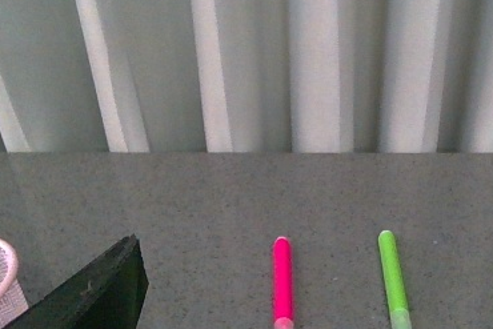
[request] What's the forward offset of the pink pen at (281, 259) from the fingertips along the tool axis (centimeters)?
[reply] 27.9 cm
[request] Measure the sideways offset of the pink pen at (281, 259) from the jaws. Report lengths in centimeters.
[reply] Left 3.5 cm
